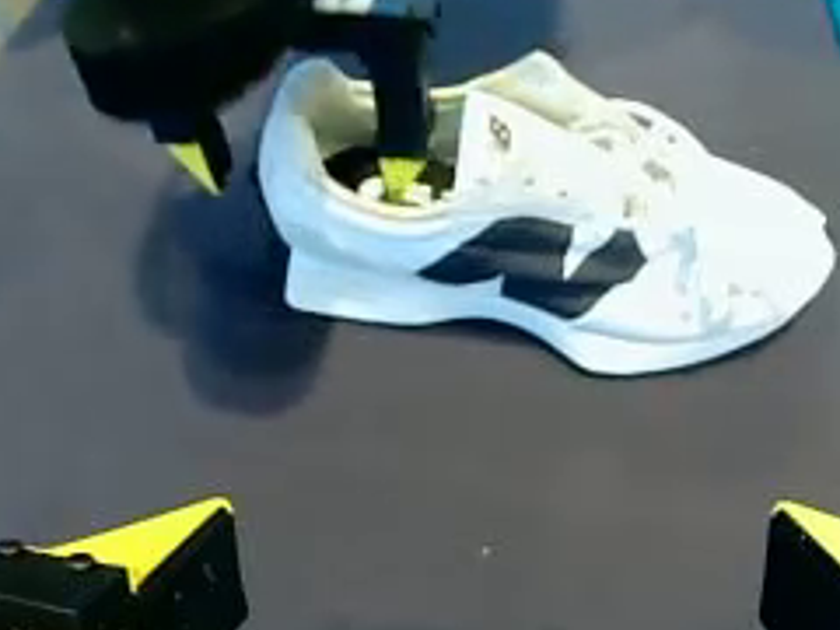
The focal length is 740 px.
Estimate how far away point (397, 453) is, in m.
0.333
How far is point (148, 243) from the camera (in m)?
0.378
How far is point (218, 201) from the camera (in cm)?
39.7
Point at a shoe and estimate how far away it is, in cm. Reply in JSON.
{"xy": [568, 218], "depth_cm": 30.9}
